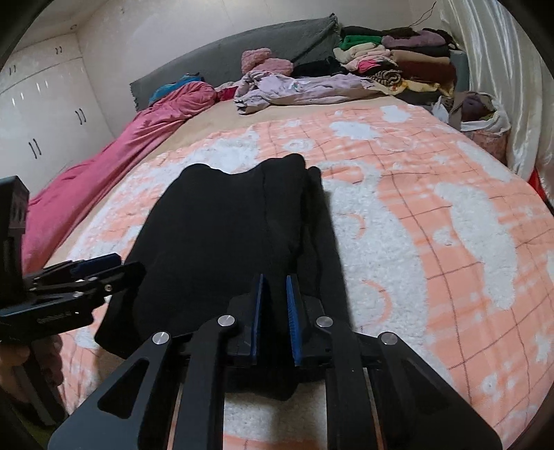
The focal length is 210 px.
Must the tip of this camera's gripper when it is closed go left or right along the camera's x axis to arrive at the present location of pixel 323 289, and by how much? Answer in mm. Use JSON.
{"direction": "right", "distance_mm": 32}

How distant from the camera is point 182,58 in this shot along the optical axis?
1440 mm

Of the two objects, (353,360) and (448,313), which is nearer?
(353,360)

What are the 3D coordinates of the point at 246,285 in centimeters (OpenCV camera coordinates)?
(-1.9, 3.7, 13.1)

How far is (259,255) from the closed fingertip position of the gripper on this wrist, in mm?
26

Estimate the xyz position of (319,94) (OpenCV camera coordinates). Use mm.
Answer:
(154, -470, 631)

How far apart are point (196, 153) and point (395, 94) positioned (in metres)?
1.33

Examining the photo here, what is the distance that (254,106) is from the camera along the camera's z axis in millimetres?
733

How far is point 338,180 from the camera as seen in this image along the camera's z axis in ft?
0.86

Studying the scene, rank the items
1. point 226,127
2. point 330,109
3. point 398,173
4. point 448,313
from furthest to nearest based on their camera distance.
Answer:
1. point 226,127
2. point 330,109
3. point 398,173
4. point 448,313

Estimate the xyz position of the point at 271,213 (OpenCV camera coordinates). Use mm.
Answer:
(-3, -11, 170)

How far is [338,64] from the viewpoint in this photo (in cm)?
129.9

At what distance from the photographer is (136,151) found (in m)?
0.75

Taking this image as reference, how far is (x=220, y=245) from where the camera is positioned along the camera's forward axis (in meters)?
0.16

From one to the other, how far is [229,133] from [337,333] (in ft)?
1.98

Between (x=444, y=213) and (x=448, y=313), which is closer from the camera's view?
(x=448, y=313)

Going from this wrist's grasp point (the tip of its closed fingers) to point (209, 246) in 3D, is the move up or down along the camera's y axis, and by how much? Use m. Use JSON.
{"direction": "up", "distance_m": 0.021}

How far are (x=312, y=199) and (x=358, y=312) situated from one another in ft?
0.37

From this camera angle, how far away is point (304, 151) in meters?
0.36

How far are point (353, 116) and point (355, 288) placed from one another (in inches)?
18.54

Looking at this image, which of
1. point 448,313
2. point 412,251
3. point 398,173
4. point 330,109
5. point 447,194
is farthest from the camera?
point 330,109

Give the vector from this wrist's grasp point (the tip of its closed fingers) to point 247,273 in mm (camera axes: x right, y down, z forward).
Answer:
(-19, -6, 7)

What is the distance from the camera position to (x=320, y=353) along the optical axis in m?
0.06

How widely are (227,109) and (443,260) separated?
3.773ft

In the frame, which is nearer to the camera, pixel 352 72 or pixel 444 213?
pixel 444 213

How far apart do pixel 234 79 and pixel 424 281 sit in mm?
2003

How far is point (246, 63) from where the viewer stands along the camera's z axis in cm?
131.3
